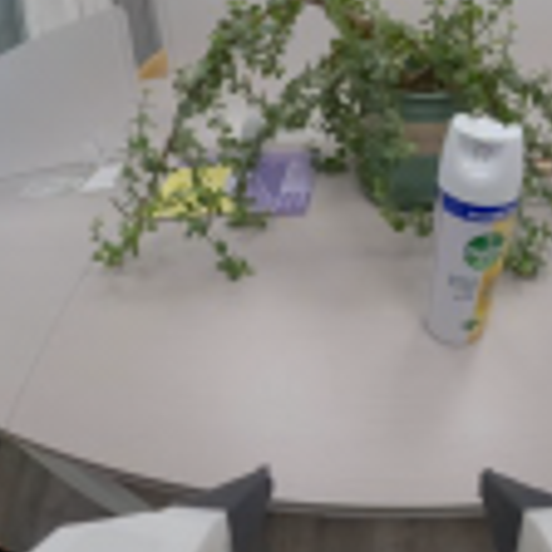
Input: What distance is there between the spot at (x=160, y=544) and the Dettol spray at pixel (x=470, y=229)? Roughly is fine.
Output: 0.29 metres
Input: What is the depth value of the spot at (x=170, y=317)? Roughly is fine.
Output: 0.47 metres
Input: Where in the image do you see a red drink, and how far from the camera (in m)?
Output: not in view
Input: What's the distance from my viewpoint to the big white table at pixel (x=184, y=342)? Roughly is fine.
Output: 0.44 metres
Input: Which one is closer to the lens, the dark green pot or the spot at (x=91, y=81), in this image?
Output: the dark green pot
